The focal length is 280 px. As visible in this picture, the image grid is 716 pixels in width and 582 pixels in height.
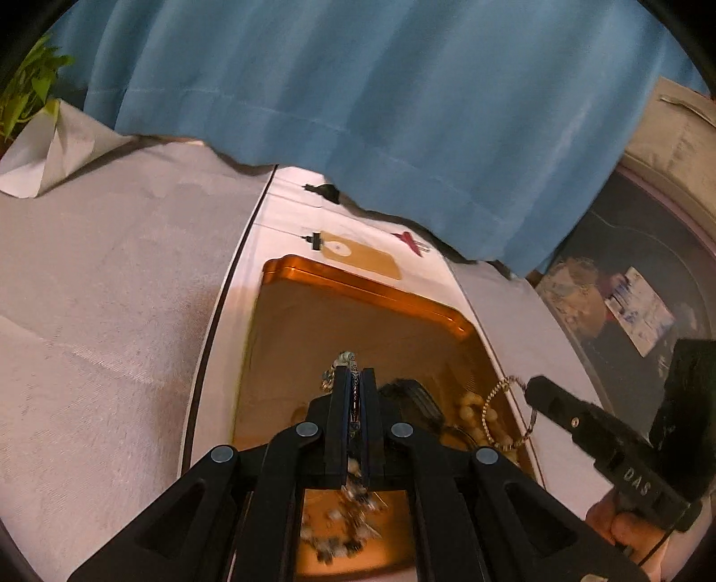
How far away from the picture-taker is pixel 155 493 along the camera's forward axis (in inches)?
3.50

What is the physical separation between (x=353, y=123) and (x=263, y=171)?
0.167 metres

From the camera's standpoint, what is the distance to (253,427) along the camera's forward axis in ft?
0.479

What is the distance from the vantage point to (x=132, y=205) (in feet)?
0.724

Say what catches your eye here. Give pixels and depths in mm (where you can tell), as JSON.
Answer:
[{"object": "worktop", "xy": [112, 291]}, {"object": "copper tray", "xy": [372, 287], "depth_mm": 286}]

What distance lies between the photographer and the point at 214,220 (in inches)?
10.48

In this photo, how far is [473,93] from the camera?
0.291 metres

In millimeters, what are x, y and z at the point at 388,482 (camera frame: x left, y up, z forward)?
(-9, -51, 66)

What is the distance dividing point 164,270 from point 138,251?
1.53 inches

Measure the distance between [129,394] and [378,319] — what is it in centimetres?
22.6

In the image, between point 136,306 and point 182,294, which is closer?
point 136,306

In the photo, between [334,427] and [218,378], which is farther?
[218,378]

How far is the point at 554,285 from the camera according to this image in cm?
57.9

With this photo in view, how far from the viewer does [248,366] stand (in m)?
0.174

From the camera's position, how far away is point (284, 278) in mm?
250

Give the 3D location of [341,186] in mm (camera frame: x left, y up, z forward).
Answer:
(23, 186, 411)

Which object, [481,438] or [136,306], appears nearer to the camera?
[136,306]
